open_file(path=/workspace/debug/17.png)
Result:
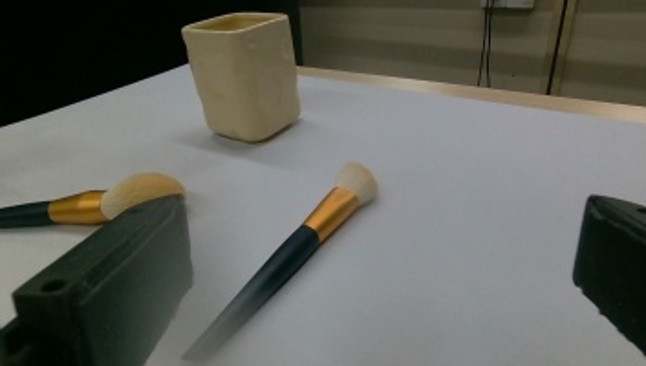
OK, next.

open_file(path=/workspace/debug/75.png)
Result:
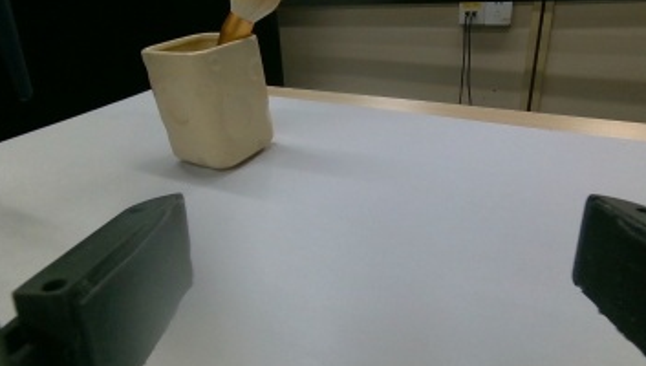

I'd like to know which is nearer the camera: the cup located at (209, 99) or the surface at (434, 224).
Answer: The surface at (434, 224).
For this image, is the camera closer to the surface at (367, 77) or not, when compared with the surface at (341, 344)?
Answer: No.
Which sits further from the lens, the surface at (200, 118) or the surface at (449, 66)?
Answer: The surface at (449, 66).
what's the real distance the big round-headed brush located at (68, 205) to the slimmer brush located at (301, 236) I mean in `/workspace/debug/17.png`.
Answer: 18.0 centimeters.
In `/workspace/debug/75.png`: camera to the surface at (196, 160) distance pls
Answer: 37.5 centimeters.
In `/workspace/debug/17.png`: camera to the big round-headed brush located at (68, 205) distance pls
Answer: 29.8 centimeters.
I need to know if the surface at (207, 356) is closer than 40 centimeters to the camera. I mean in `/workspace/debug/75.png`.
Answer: Yes.
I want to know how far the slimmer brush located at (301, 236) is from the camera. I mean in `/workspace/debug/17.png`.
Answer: 24.6 centimeters.
